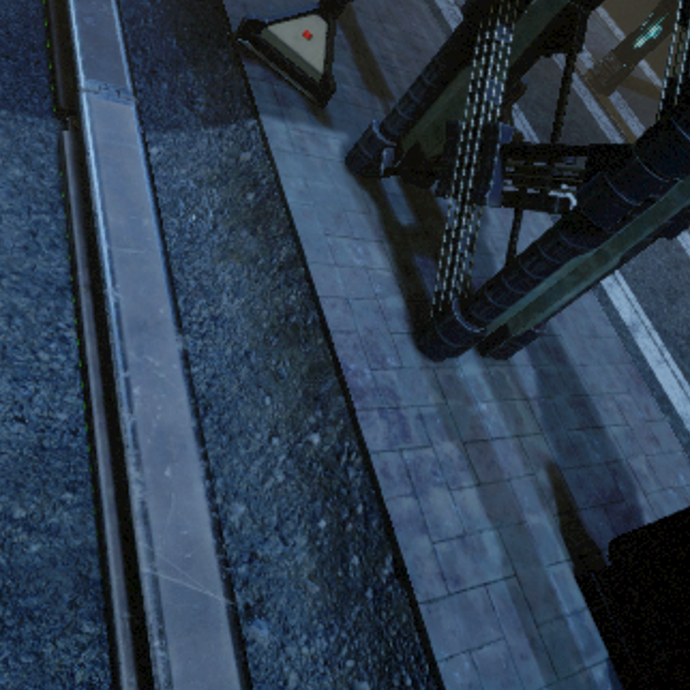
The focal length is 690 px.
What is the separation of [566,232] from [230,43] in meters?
5.39

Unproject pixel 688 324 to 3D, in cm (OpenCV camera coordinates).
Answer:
(556, -41, 1126)

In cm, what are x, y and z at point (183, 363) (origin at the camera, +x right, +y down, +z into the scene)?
(-145, 12, 621)

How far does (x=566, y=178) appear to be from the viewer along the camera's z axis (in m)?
7.08

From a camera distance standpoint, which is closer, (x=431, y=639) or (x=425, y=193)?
(x=431, y=639)

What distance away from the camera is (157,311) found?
6.32 meters

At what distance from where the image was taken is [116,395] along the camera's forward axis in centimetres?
576

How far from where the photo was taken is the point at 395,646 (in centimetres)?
593

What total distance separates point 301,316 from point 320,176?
1.98 meters

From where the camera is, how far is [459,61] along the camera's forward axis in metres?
7.12

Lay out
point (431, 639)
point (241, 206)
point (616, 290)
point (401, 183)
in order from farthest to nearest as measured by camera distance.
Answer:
point (616, 290)
point (401, 183)
point (241, 206)
point (431, 639)

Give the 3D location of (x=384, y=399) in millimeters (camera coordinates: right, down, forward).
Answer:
(379, 472, 6799)

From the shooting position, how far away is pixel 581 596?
22.7 feet

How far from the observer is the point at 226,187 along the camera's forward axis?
26.1 feet

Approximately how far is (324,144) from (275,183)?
1.14m

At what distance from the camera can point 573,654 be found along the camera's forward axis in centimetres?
650

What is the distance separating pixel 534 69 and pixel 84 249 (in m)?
11.0

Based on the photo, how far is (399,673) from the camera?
19.2 ft

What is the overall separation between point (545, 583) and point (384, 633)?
5.57 feet

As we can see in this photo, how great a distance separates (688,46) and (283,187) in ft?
14.0

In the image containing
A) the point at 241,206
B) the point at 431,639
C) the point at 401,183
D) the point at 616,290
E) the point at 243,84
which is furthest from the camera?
the point at 616,290

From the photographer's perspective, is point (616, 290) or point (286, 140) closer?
point (286, 140)

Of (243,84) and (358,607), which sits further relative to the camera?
(243,84)
